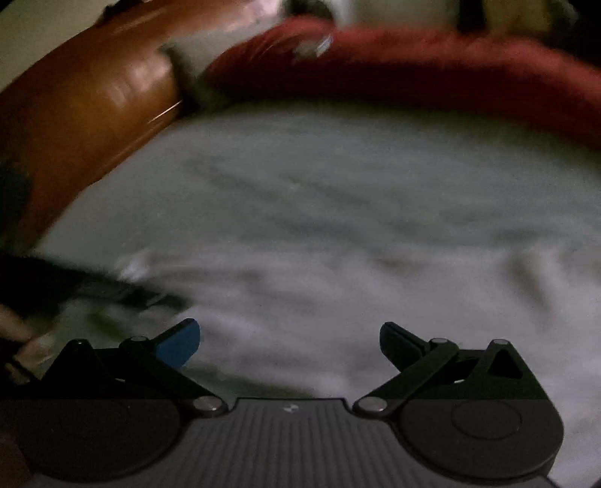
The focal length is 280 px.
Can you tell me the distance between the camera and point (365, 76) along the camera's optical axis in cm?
42.8

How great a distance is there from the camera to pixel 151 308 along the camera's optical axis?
0.885 feet

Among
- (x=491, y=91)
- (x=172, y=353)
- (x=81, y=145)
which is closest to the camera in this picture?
(x=172, y=353)

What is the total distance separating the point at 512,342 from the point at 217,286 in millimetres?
253

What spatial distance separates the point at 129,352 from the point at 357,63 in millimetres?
576

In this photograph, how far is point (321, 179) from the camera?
331mm

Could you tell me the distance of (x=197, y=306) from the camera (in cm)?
25.1

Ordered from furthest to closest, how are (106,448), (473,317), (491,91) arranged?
1. (491,91)
2. (473,317)
3. (106,448)

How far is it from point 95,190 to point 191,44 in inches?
23.82

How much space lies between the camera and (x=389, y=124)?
1.251 ft

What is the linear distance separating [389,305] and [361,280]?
0.108 ft

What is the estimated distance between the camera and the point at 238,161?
446mm

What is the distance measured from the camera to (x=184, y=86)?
2.710 feet

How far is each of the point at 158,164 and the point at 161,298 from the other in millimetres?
475

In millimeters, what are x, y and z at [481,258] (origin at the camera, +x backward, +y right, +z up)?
(-187, 155, -2)

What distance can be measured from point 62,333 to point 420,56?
0.725 m

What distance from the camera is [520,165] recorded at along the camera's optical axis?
0.237m

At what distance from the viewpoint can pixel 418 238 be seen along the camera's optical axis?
22.5cm

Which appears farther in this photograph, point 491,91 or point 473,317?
point 491,91

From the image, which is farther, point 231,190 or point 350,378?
point 231,190

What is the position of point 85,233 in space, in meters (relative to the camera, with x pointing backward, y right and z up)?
(-0.518, -0.473, 0.053)

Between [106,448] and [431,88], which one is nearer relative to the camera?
[106,448]

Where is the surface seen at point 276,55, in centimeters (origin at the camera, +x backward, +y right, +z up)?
(-58.4, -3.5, 51.8)
